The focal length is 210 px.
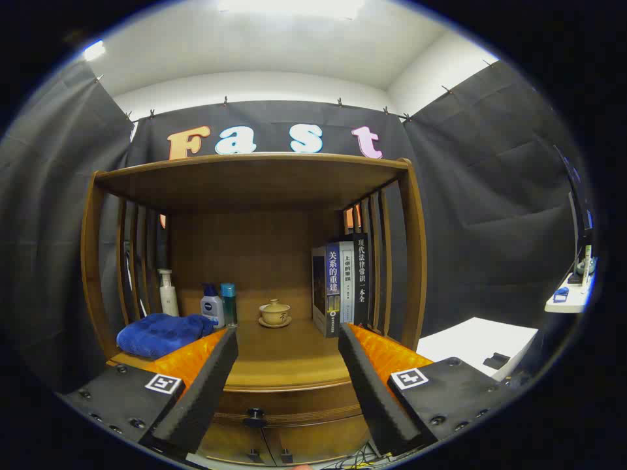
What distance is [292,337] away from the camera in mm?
496

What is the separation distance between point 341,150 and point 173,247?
86.0 cm

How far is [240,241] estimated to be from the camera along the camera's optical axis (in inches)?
25.85

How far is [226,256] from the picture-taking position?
64.0 centimetres

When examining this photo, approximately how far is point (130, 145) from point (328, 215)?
3.638 feet

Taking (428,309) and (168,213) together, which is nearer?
(168,213)

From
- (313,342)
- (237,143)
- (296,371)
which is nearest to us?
(296,371)

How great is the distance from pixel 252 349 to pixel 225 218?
1.556ft

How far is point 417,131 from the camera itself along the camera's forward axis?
1.032m

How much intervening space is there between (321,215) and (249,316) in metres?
0.464

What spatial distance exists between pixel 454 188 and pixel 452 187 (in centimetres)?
1.4

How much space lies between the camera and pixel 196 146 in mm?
782

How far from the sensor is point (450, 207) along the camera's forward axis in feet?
3.067

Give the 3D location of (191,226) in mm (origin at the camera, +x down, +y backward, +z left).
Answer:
(-36, -624, 410)

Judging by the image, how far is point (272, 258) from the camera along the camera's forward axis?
0.675 m

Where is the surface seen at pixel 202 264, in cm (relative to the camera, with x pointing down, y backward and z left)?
(11.0, -61.8, 36.1)

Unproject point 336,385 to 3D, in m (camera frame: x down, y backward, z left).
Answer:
(0.306, -0.279, -0.052)

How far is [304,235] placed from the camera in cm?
70.5

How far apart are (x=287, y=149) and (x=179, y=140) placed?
1.767 feet

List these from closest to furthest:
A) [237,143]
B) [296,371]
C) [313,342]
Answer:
[296,371] < [313,342] < [237,143]

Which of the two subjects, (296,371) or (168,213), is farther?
(168,213)

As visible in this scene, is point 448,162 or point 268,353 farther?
point 448,162

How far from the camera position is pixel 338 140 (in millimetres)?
932
